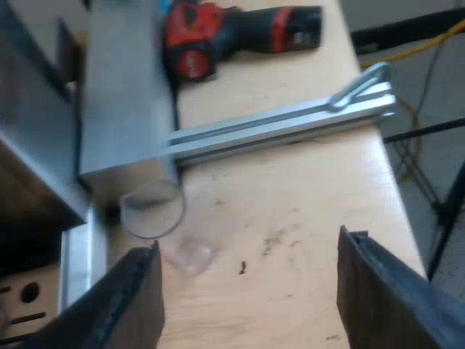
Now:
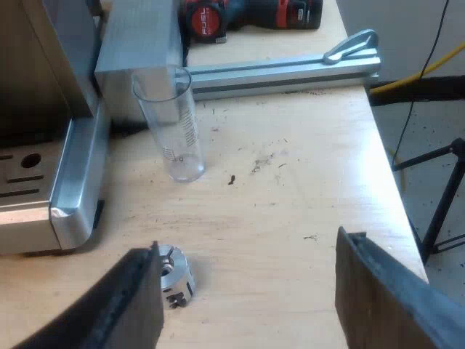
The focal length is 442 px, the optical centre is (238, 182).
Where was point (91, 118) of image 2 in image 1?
[84, 224]
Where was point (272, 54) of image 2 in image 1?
[270, 91]
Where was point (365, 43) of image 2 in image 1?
[375, 78]
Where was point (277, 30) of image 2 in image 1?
[272, 54]
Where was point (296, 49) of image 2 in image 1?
[295, 80]
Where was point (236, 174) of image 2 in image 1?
[246, 259]
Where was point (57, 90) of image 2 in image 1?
[42, 209]
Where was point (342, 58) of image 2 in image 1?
[350, 101]
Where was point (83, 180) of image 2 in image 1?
hidden
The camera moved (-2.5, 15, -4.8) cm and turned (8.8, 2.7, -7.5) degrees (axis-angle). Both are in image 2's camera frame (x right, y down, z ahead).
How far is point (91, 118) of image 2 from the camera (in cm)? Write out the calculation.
Same point in image 1: (84, 224)
Lens distortion: small
Without the rotation = (84, 224) rotated by (-8.8, -2.7, 7.5) degrees = (47, 272)
Shift in y = 272 - 118 = 154 px
Pixels from centre = 272 - 182 = 90 px
Depth = (focal length * move down - pixels from centre * move ahead) / shift = (442 * 15 - 90 * (-4.8)) / 154 = (6630 - (-432)) / 154 = 7062 / 154 = 45.9 cm
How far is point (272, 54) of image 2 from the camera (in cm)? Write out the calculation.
Same point in image 1: (270, 91)
Lens distortion: small
Without the rotation = (270, 91) rotated by (-8.8, -2.7, 7.5) degrees = (256, 164)
Shift in y = 164 - 54 = 110 px
Pixels from centre = 164 - 182 = -18 px
Depth = (focal length * move down - pixels from centre * move ahead) / shift = (442 * 15 - (-18) * (-4.8)) / 110 = (6630 - 86.4) / 110 = 6543.6 / 110 = 59.5 cm
